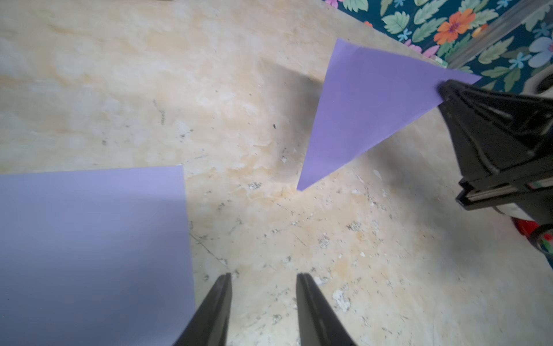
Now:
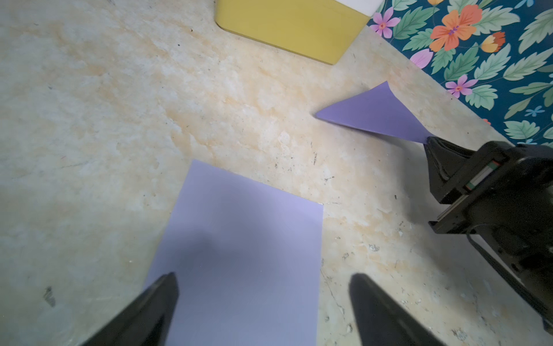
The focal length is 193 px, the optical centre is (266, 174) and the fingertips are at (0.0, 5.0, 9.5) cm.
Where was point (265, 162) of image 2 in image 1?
[89, 143]
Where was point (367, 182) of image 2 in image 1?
[238, 122]
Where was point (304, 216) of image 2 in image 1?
[155, 188]
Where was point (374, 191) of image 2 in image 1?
[247, 129]
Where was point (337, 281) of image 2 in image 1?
[214, 236]
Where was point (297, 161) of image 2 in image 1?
[136, 128]
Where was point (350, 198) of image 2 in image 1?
[219, 145]
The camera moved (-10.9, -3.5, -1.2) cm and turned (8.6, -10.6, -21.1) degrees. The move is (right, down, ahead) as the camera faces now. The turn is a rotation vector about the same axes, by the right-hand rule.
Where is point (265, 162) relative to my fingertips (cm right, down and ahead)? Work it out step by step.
Match in image 1: (89, 143)
Lens distortion: small
Without the rotation = (89, 143) rotated by (-8.6, 10.6, 21.1) degrees = (163, 128)
Parallax in x = 163 - 265 = -102 px
Pixels from centre = 163 - 266 = -103 px
Depth = (focal length × move right - pixels from centre × move ahead) / parallax = (193 × (-10.9) - (-103) × (-1.2)) / (-102) = (-2103.7 - 123.6) / (-102) = -2227.3 / (-102) = 21.8 cm
Right of the camera ≈ -0.1 cm
Down from the camera ≈ -1.2 cm
From the fingertips = (right, down, depth) - fingertips = (-0.1, -1.2, 21.8) - (0.0, 5.0, 9.5) = (-0.1, -6.2, 12.3) cm
Between the fingers? no
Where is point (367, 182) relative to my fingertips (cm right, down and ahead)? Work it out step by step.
Match in image 1: (238, 122)
Lens distortion: small
Without the rotation = (238, 122) rotated by (-8.6, 10.6, 21.1) degrees = (288, 152)
Parallax in x = 288 - 367 = -79 px
Pixels from centre = 288 - 266 = 22 px
Depth = (focal length × move right - pixels from centre × move ahead) / parallax = (193 × (-10.9) - 22 × (-1.2)) / (-79) = (-2103.7 - (-26.4)) / (-79) = -2077.3 / (-79) = 26.3 cm
Right of the camera = (x - centre x) × depth / focal length = (367 - 266) × 26.3 / 193 = 13.8 cm
Down from the camera = (y - centre y) × depth / focal length = (182 - 174) × 26.3 / 193 = 1.1 cm
From the fingertips = (right, down, depth) - fingertips = (13.8, 1.1, 26.3) - (0.0, 5.0, 9.5) = (13.8, -3.9, 16.8) cm
Between the fingers? no
